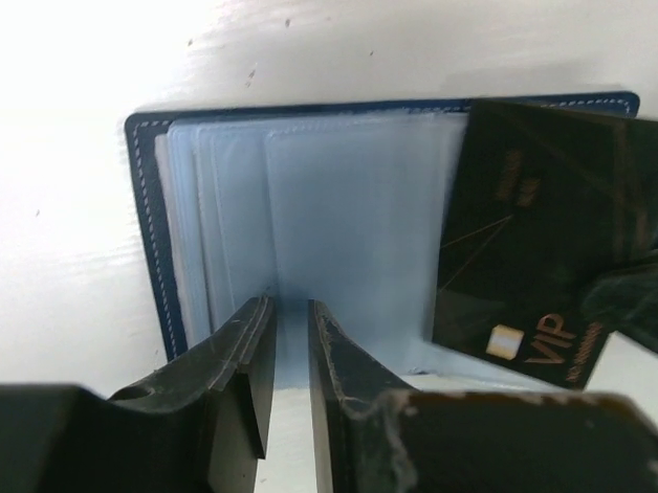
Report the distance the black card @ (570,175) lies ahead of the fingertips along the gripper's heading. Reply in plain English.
The black card is 1.7 centimeters ahead.
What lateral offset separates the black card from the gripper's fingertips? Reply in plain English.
7.9 centimeters right.
